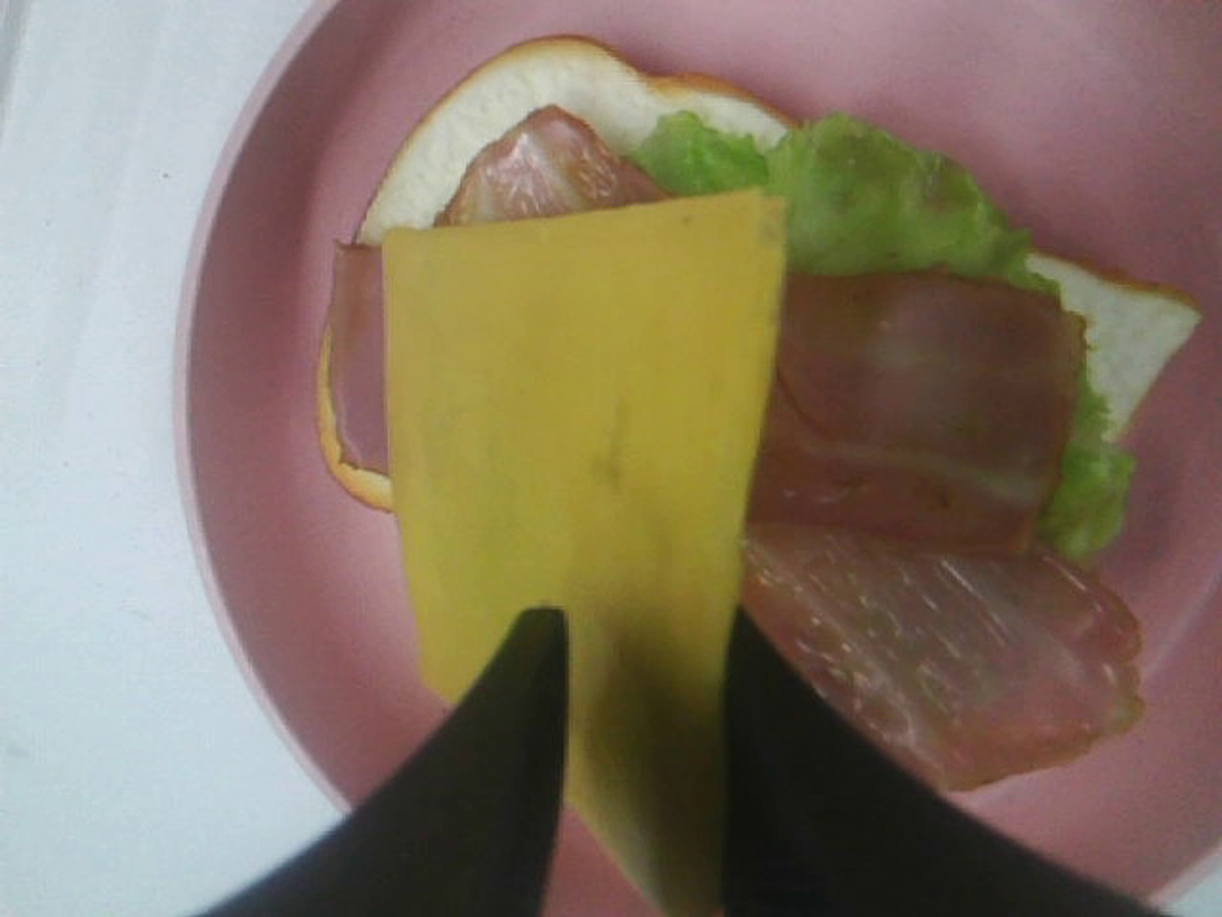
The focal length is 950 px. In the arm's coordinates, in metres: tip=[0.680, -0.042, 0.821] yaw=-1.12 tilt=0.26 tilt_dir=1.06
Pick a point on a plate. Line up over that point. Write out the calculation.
Plate: pixel (1079, 109)
Where the gripper would land: (612, 673)
Error right in the image ≈ 0.070 m
Error up in the image ≈ 0.078 m
Image right, in the arm's axes = (cos(yaw), sin(yaw)) = (cos(-1.12), sin(-1.12)) = (0.436, -0.900)
Image up, in the arm's axes = (-sin(yaw), cos(yaw)) = (0.900, 0.436)
Move = error right × image right + error up × image up = 0.070 × (0.436, -0.900) + 0.078 × (0.900, 0.436) = (0.101, -0.029) m
New position = tip + move = (0.680, -0.042) + (0.101, -0.029) = (0.781, -0.071) m
Length of the move = √(0.101² + (-0.029)²) = 0.105 m
Lined up before the move (within 0.02 m)? 0.105 ≥ 0.02, so no
